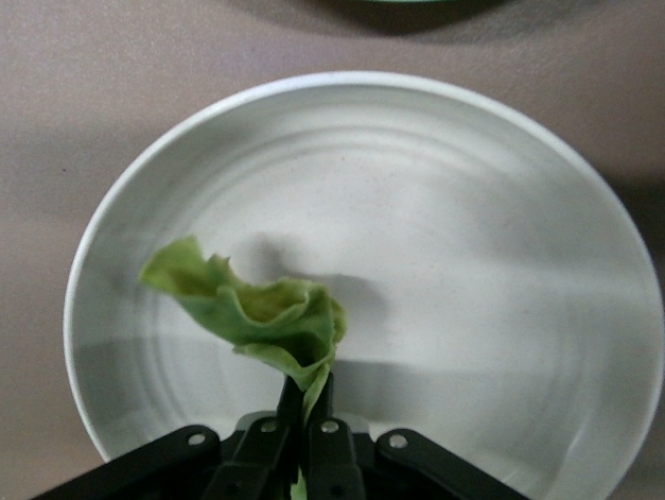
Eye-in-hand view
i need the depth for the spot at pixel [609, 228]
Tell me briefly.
The range from the camera to the spot at pixel [609, 228] is 12.1 cm.
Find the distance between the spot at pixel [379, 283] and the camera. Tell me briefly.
In this image, the depth of the spot at pixel [379, 283] is roughly 14.5 cm.
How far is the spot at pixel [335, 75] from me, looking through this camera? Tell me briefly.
Relative to the camera, the spot at pixel [335, 75] sits at a depth of 12.5 cm.
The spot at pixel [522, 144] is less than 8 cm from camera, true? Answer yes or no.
No.
